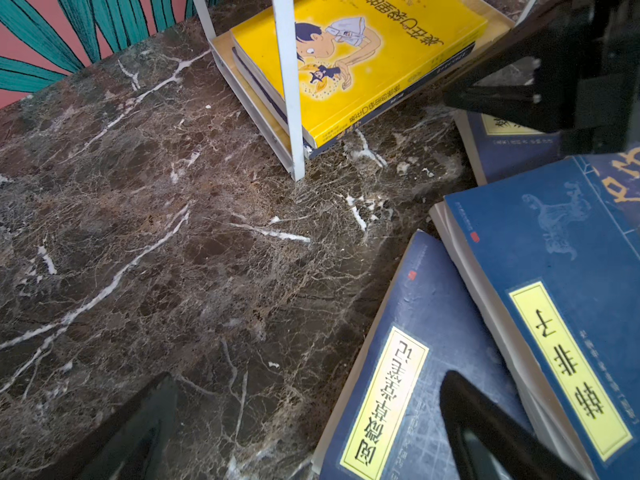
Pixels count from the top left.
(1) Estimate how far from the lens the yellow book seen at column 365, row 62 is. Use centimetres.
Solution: 25.1 cm
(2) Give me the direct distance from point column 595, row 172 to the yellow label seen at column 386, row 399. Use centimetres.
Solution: 23.4 cm
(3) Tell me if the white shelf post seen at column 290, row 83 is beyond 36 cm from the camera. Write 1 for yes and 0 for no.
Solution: 0
